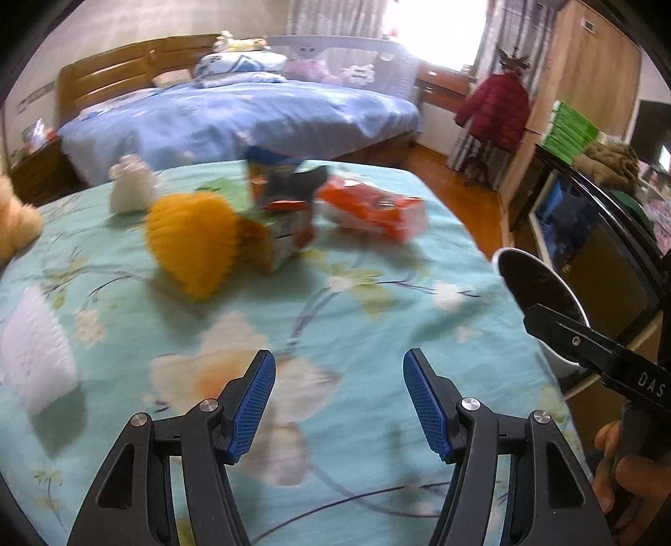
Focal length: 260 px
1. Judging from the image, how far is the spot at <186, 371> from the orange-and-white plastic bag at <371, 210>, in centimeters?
It comes to 19.7 centimeters.
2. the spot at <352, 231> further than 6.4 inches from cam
Yes.
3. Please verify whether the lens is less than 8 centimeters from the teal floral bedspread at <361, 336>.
No.
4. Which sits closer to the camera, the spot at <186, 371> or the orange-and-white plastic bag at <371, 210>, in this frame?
Going with the spot at <186, 371>.
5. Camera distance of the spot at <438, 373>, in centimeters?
It's 17.3 centimeters away.
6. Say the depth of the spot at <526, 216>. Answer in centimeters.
It's 100.1 centimeters away.
